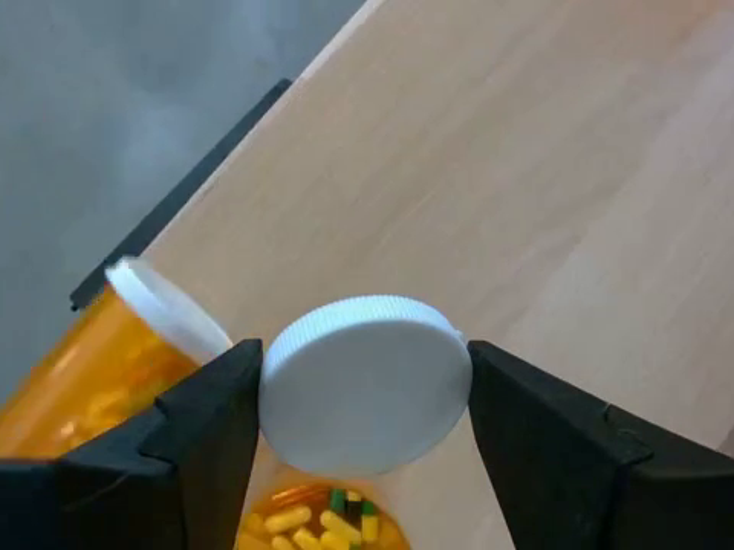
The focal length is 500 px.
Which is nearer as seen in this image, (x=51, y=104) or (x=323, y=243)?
(x=323, y=243)

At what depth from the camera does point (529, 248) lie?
0.184 metres

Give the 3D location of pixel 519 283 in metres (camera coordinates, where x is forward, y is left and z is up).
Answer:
(0.181, -0.054, -0.003)

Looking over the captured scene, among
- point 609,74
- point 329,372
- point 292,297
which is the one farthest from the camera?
point 609,74

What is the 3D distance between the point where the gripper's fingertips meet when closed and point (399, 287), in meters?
0.071

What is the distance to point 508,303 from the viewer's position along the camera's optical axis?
0.179 m

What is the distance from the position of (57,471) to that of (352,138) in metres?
0.169

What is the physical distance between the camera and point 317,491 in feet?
0.538

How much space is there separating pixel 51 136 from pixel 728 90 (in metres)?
1.376

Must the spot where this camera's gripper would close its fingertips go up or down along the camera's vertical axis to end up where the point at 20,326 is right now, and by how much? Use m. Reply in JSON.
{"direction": "down", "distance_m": 0.098}

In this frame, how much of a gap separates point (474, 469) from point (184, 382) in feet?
0.391

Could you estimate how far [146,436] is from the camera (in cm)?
6.2

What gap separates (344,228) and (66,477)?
151 mm

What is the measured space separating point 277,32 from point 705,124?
1.251 m

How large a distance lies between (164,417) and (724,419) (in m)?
0.185

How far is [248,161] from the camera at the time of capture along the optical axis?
18.6 centimetres

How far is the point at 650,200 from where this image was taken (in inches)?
7.47

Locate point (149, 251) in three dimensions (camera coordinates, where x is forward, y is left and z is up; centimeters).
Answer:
(17.7, 8.1, 0.9)

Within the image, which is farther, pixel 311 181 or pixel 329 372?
pixel 311 181

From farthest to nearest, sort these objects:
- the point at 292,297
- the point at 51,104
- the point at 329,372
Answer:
the point at 51,104, the point at 292,297, the point at 329,372

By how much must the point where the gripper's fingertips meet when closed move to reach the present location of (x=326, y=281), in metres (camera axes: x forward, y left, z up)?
(0.068, 0.016, 0.018)

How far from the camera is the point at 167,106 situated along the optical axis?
1.201 metres

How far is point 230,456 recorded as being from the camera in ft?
0.257

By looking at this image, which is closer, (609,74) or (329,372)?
(329,372)

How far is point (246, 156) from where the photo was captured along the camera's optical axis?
0.186m

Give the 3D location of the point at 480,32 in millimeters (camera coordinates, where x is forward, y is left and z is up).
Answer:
(201, -45, 97)

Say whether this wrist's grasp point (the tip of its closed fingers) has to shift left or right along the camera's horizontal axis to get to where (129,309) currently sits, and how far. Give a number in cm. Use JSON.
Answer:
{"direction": "left", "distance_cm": 7.0}
